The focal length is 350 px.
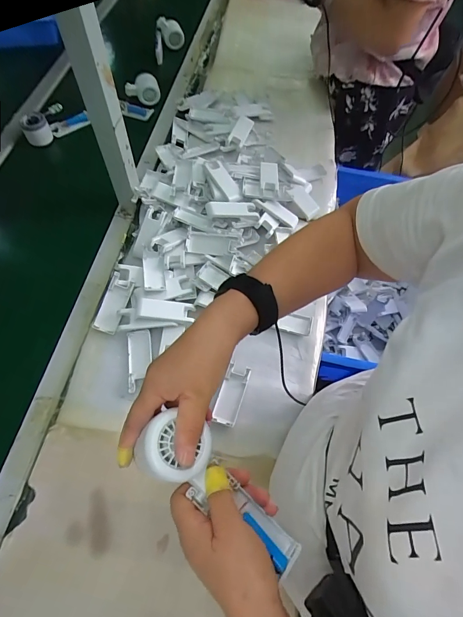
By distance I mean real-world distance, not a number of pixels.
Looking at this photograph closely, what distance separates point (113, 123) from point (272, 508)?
1.906 feet

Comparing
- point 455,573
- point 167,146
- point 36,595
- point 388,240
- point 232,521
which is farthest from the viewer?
point 167,146

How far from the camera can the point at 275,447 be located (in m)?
0.547

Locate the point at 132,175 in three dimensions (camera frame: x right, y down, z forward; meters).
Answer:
(-0.187, -0.252, 0.654)

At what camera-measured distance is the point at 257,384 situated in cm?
57.7

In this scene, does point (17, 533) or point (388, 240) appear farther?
point (17, 533)

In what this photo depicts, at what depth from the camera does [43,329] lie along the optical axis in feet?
3.335

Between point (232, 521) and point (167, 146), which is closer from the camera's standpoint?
point (232, 521)

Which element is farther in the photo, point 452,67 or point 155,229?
point 452,67

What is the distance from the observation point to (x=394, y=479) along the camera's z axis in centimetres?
20.9

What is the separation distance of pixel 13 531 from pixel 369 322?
0.808 metres

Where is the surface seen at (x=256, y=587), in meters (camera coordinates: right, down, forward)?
(0.018, 0.197, 0.245)

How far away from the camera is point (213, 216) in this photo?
662 millimetres

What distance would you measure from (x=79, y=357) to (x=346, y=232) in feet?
1.500

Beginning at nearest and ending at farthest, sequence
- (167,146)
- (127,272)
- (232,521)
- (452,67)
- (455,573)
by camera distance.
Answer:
(455,573)
(232,521)
(127,272)
(167,146)
(452,67)

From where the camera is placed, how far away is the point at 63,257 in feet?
3.171

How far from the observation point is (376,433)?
0.762 feet

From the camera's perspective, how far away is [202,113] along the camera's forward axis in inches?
31.56

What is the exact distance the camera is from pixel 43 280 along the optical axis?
100.2 cm

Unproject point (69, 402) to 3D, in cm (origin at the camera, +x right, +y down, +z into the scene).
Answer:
(-25.4, 14.8, 54.3)

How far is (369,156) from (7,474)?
114.2cm

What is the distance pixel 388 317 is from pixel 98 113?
2.503 feet

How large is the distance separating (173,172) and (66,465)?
56.1 cm
